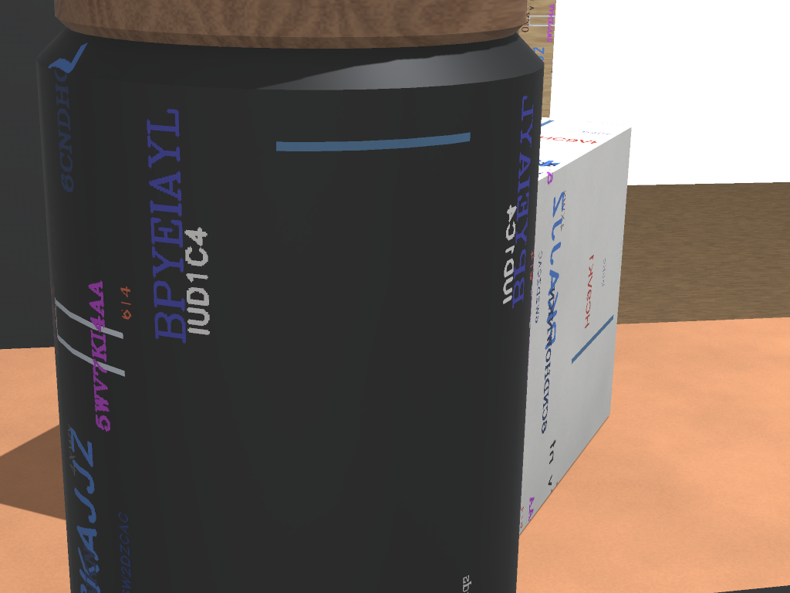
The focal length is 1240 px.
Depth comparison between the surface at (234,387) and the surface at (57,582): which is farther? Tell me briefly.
Looks like the surface at (57,582).
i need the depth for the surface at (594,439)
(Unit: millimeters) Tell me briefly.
Estimated at 368 mm.
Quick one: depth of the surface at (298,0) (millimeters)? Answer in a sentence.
I'd say 174 mm.
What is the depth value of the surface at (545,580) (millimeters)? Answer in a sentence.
It's 289 mm away.
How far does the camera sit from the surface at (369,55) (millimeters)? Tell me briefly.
Maybe 180 mm.
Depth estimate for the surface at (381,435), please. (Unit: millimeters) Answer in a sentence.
I'd say 193 mm.
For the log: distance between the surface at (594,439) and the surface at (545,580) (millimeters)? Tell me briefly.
About 86 mm.
